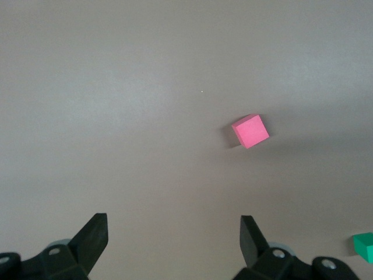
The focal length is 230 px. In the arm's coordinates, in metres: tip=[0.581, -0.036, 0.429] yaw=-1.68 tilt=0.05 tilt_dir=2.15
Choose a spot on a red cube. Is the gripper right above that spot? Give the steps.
Red cube: at (250, 130)
Spot straight below the gripper: (190, 146)
Gap right in the image ~ 0.143 m
Gap up in the image ~ 0.043 m
Image right, in the arm's axes = (cos(yaw), sin(yaw)) = (cos(-1.68), sin(-1.68)) = (-0.109, -0.994)
Image up, in the arm's axes = (-sin(yaw), cos(yaw)) = (0.994, -0.109)
Move = gap right * image right + gap up * image up = 0.143 * (-0.109, -0.994) + 0.043 * (0.994, -0.109) = (0.027, -0.147) m
Target = tip + move = (0.581, -0.036) + (0.027, -0.147) = (0.608, -0.183) m
Length of the move = sqrt(0.027**2 + (-0.147)**2) = 0.149 m
Lined up (within 0.02 m)? 0.149 >= 0.02, so no
